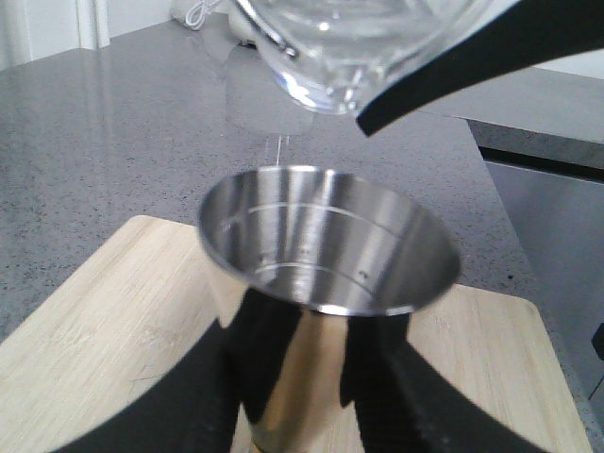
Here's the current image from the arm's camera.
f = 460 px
- How far does pixel x=420, y=394 lie from the point of view of this shot (cm)? Leave out the unit.
= 8
- Does the camera see pixel x=538, y=237 from a shorter distance than pixel x=34, y=246? (yes/no)
= No
- Which is the more faraway one, pixel x=162, y=35 or pixel x=294, y=416?
= pixel x=162, y=35
- How far do you reckon pixel x=162, y=35 is from pixel x=420, y=394 (cm)? Leave out the unit.
= 97
- Which is at a greater distance from the camera, pixel x=82, y=121 or pixel x=70, y=202?
= pixel x=82, y=121
